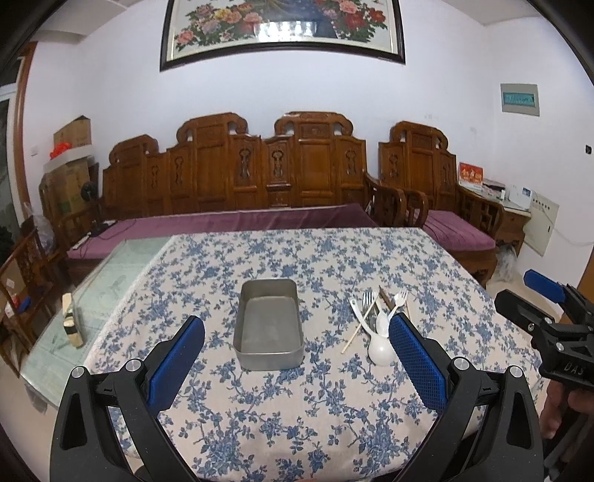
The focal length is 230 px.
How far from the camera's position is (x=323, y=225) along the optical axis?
3.973 ft

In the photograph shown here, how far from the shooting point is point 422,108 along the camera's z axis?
126.7cm

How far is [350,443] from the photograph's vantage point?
0.784 feet

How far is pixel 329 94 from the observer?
49.55 inches

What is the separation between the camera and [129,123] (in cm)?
122.9

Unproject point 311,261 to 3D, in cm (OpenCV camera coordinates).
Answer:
(4.5, 2.8, 68.4)

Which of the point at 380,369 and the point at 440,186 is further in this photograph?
the point at 440,186

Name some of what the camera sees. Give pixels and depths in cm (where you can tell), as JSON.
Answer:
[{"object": "table", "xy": [333, 255], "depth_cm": 71.3}, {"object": "empty grey metal tray", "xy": [268, 357], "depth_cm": 34.3}, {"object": "small wooden block", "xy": [72, 320]}, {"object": "large white ladle spoon", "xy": [381, 350], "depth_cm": 36.7}]

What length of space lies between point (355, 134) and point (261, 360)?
1510mm

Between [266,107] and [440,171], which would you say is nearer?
[266,107]

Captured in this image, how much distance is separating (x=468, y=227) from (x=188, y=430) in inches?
63.69

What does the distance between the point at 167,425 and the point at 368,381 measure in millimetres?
352

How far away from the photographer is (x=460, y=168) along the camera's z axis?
4.624 feet

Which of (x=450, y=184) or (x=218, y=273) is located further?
(x=450, y=184)

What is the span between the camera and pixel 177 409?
27.4 cm

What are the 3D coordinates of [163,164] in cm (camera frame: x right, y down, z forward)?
(-96.3, -63.8, 136.4)

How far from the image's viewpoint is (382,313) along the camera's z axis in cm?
45.4

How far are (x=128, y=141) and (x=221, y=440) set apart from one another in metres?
1.970
